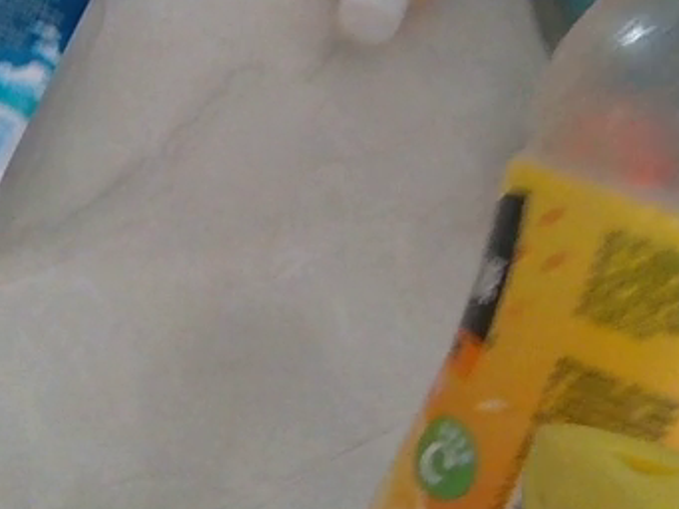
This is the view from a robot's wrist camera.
Q1. ok so the orange juice bottle at pixel (594, 366) and the spot at (144, 16), which one is further away from the camera in this shot
1: the orange juice bottle at pixel (594, 366)
2: the spot at (144, 16)
A1. 2: the spot at (144, 16)

Q2. Quick one: depth of the spot at (275, 120)?
1: 9.9 in
2: 14.6 in
A2. 2: 14.6 in

Q3. Say which is nearer to the lens: the spot at (166, 494) or the spot at (482, 154).
1: the spot at (166, 494)
2: the spot at (482, 154)
A3. 1: the spot at (166, 494)

Q4. The spot at (550, 346) — depth?
1: 11.7 in
2: 5.8 in
A4. 2: 5.8 in

Q5. How far into the scene is the spot at (664, 339), counting from the camera?
1: 3.0 in
2: 5.6 in
A5. 2: 5.6 in

